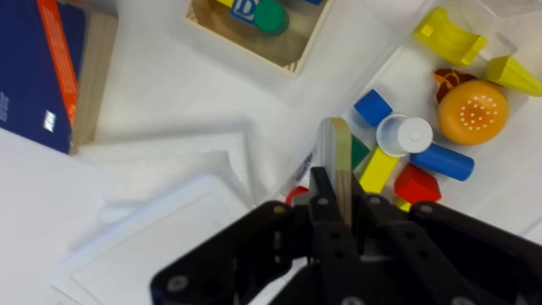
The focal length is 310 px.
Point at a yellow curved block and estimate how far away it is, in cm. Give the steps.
Position in the image: (458, 45)
Edges: (424, 19), (475, 56)
Size in pixels = sqrt((475 - 424)^2 + (56 - 19)^2) = 63 px
Real size ≈ 6.3 cm
Distance from the camera = focal length * real size / size in pixels = 310 * 6.3 / 63 = 31.0 cm
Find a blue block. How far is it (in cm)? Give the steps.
Position in the image: (371, 106)
Edges: (363, 97), (382, 119)
Size in pixels = sqrt((382 - 363)^2 + (119 - 97)^2) = 29 px
Real size ≈ 3.2 cm
Distance from the camera = focal length * real size / size in pixels = 310 * 3.2 / 29 = 34.2 cm
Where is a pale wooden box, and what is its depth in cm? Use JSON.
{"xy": [283, 50], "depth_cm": 36.3}
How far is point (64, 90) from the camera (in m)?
0.363
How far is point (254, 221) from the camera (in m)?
0.112
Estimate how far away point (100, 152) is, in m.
0.420
